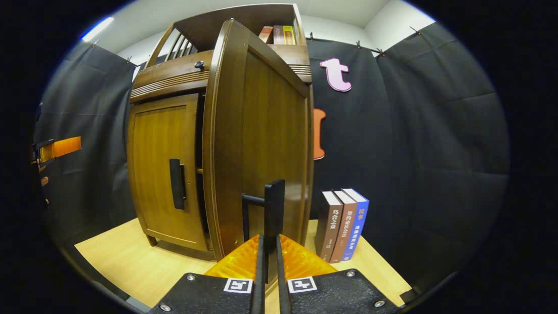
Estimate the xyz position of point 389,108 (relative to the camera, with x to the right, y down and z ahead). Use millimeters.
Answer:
(765, -371, 875)

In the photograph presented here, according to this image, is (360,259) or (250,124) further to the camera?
(360,259)

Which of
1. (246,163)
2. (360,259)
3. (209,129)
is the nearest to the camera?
(209,129)

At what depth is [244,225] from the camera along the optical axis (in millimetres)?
156

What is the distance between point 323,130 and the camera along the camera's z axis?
2.962 ft

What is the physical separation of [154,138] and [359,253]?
0.89m

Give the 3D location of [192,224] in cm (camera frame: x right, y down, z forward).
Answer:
(-26.3, 23.9, 40.8)

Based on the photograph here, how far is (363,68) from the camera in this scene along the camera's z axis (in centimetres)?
90.0

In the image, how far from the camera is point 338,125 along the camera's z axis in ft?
2.95

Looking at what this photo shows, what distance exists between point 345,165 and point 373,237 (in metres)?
0.66

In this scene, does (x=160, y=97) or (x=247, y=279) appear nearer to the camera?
(x=247, y=279)

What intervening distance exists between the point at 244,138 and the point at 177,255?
2.132 feet

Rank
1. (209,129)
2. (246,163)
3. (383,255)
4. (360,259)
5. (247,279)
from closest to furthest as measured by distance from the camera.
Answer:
(247,279) < (209,129) < (246,163) < (360,259) < (383,255)

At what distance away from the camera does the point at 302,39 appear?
39.7cm

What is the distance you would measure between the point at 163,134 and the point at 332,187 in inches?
34.78

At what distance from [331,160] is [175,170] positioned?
788 mm

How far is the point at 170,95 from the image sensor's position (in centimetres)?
37.5

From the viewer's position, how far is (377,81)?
34.89 inches

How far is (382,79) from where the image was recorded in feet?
2.90

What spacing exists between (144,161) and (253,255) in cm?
50.7

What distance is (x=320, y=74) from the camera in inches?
35.45

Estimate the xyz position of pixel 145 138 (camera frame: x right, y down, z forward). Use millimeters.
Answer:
(-416, -69, 382)

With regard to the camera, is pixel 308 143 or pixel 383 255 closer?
pixel 308 143
